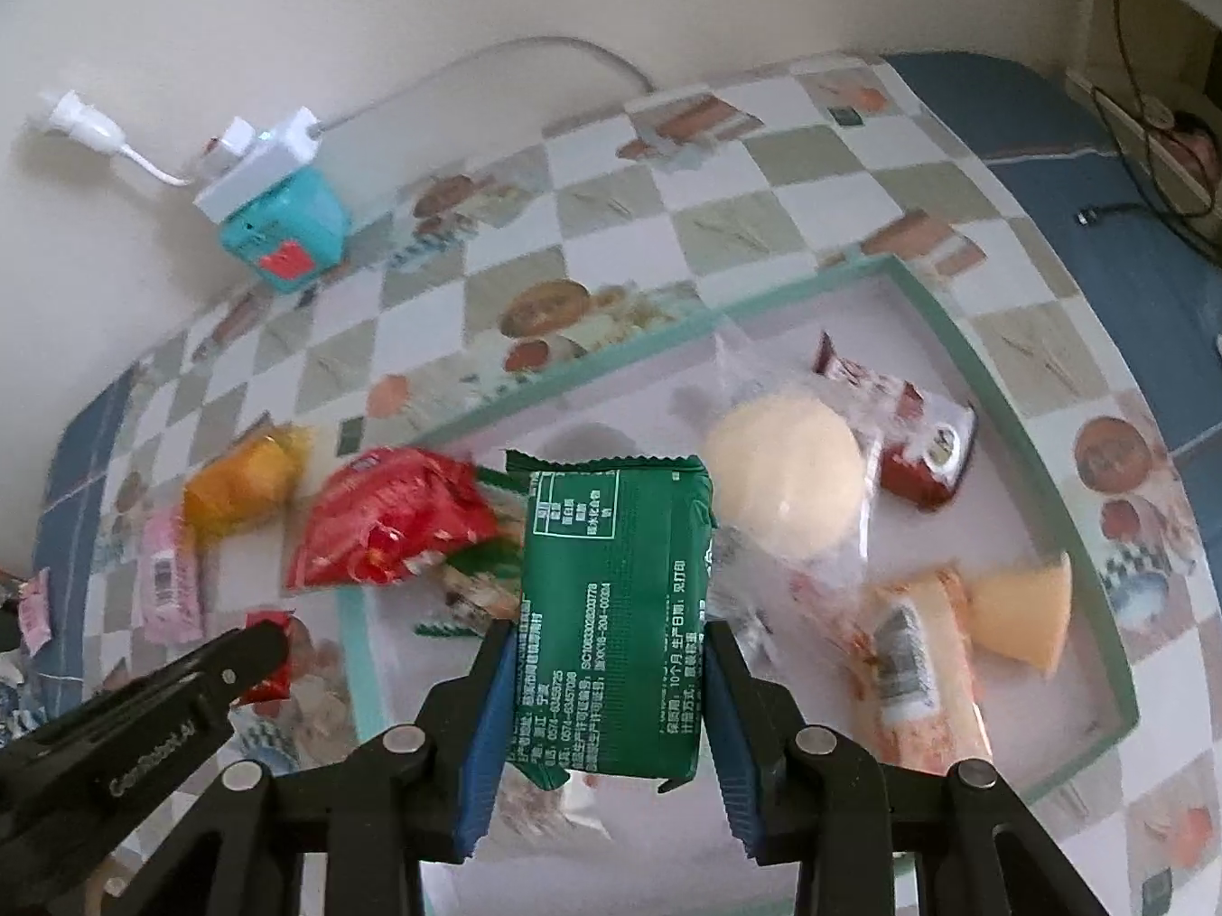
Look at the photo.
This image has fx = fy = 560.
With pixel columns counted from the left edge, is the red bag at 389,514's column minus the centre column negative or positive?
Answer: negative
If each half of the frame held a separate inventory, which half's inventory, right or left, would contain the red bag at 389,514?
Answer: left
